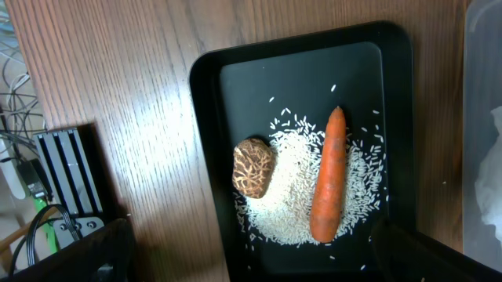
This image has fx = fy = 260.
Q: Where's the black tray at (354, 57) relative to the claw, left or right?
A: right
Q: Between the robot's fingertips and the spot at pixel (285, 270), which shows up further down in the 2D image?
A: the spot at pixel (285, 270)
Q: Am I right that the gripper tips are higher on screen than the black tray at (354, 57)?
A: no
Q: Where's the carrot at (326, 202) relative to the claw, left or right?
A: right
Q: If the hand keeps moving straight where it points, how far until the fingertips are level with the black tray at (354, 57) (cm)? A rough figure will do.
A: 18 cm
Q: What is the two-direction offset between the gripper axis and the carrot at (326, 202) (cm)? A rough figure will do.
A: 7 cm right and 9 cm down
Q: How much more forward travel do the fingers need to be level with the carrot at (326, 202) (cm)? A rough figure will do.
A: 13 cm
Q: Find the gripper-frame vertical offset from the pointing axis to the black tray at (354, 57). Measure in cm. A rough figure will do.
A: 4 cm up
